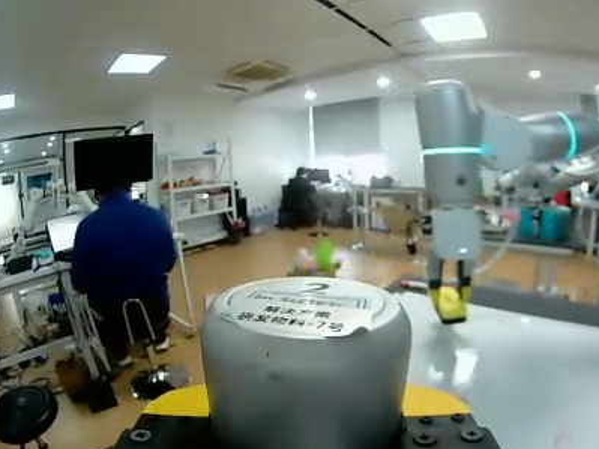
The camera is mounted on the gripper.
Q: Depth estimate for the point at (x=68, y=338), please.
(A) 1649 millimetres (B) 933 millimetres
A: A
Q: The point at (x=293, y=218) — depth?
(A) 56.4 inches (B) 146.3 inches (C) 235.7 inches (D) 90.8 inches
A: C
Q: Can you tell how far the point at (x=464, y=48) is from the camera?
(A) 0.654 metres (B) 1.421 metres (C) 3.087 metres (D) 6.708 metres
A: C
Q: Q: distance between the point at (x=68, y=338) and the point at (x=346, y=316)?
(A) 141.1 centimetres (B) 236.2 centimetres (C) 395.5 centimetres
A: B
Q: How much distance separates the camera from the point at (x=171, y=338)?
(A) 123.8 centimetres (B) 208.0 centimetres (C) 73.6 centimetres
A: B
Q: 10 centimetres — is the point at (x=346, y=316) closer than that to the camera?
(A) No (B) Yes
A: B
